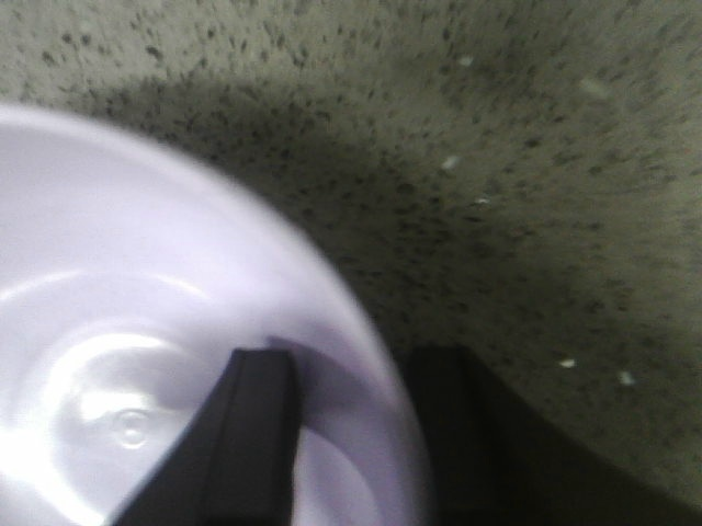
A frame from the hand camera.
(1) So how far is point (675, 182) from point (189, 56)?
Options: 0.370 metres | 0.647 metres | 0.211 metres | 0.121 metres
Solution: 0.121 metres
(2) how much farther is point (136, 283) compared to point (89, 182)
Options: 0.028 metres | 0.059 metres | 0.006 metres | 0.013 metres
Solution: 0.028 metres
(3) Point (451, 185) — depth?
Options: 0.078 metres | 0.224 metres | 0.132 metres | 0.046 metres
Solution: 0.132 metres
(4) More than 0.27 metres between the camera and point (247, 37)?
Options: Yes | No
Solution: No
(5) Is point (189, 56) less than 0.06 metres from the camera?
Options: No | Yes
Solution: No
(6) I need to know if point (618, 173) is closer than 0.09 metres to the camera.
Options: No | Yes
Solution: No
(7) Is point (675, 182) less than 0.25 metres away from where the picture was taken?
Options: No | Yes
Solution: Yes
